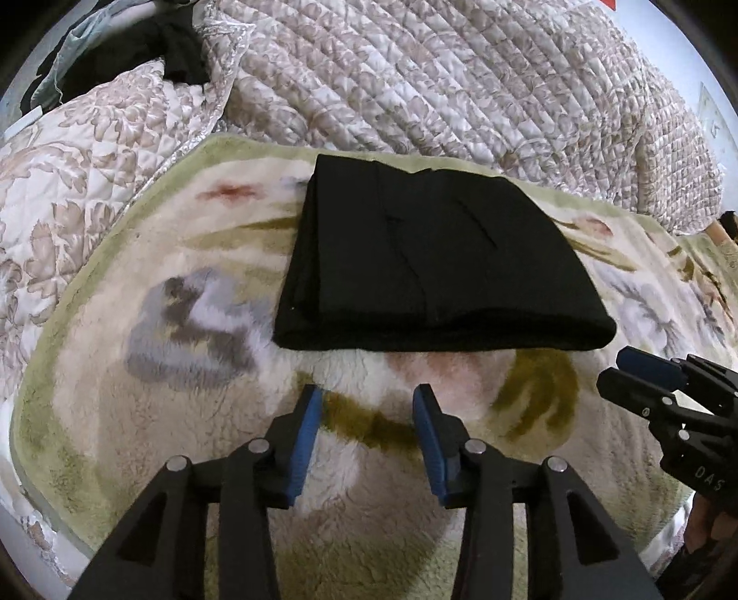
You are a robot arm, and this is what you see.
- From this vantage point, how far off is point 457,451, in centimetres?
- 7.5 cm
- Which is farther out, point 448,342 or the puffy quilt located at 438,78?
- The puffy quilt located at 438,78
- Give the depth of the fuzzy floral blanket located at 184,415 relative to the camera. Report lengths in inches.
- 4.0 in
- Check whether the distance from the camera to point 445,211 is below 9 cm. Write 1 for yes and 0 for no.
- 0
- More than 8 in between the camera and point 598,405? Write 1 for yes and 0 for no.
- 0
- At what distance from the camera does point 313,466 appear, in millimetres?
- 103 mm
